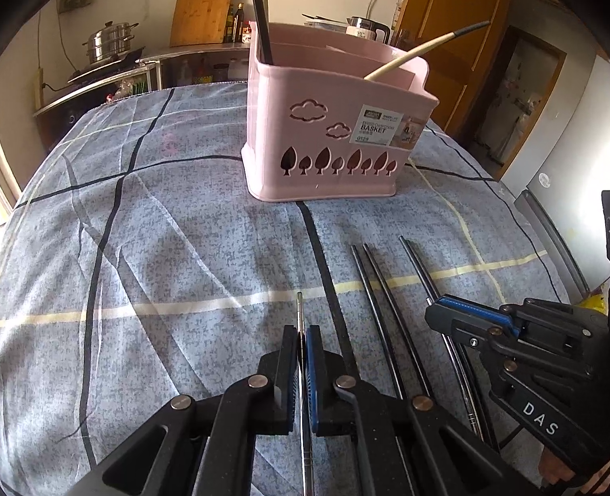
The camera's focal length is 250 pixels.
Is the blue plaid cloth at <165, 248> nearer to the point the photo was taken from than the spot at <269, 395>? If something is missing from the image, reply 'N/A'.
No

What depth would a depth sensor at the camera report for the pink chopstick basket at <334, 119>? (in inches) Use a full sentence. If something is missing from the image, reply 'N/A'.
In camera coordinates, the pink chopstick basket at <334, 119> has a depth of 6.2 inches.

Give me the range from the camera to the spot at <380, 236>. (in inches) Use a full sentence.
The image puts the spot at <380, 236> at a depth of 7.7 inches.

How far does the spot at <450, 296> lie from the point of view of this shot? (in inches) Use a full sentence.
The scene depth at the spot at <450, 296> is 5.4 inches.

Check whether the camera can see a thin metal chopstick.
Yes

